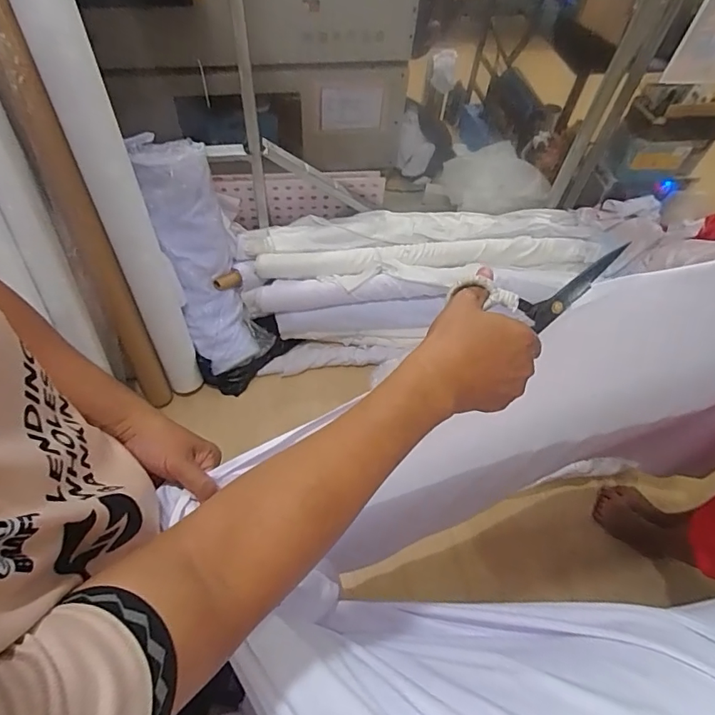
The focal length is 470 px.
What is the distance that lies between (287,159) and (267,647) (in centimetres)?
146.5

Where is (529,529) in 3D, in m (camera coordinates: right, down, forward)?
(0.603, 0.605, 1.650)

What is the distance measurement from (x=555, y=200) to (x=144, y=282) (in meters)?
1.548

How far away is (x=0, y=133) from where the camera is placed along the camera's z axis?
103.6cm

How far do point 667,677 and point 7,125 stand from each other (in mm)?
1483

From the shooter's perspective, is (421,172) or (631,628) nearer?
(631,628)

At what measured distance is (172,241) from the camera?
1498mm

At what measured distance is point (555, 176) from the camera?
1882 millimetres

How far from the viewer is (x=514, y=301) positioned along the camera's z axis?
45.0 centimetres

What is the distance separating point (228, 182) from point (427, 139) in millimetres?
1186

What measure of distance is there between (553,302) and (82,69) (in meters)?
1.230

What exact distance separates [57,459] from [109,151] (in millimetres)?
1177

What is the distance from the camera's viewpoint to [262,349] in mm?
1722

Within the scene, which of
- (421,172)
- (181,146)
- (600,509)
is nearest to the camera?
(181,146)

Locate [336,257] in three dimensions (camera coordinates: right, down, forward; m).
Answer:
(-0.075, -0.359, 1.670)

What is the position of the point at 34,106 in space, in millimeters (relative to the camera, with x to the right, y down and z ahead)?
(-736, -572, 1069)

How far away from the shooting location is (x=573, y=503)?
1606 millimetres

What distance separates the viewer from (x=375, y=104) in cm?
199.3

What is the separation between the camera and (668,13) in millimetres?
1400

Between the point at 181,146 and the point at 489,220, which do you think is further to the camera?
the point at 489,220

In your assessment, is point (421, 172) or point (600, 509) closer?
point (600, 509)

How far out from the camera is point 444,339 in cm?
40.1

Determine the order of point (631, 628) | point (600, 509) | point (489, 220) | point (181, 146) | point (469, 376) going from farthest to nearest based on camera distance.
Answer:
point (489, 220)
point (600, 509)
point (181, 146)
point (631, 628)
point (469, 376)
